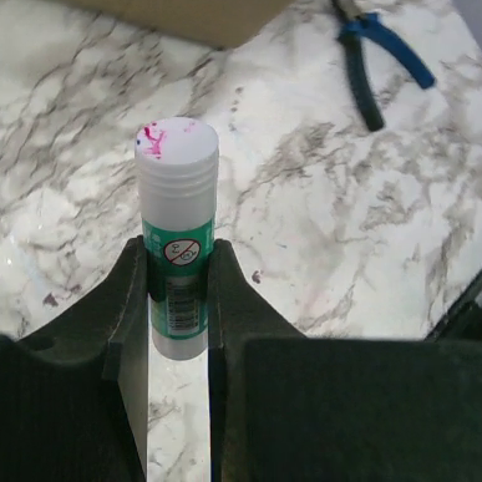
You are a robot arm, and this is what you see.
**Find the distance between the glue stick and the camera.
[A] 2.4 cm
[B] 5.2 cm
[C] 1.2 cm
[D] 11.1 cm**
D

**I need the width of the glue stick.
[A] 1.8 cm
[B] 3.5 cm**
A

